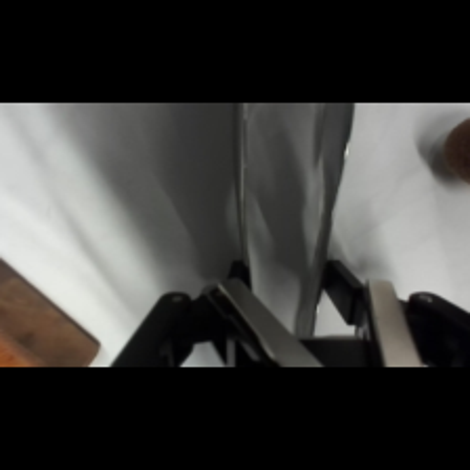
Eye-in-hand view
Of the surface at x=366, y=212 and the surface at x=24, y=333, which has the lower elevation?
The one that's lower is the surface at x=366, y=212.
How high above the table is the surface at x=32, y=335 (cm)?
Relative to the table, the height of the surface at x=32, y=335 is 2.5 cm.
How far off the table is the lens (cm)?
The lens's height over the table is 15.6 cm.
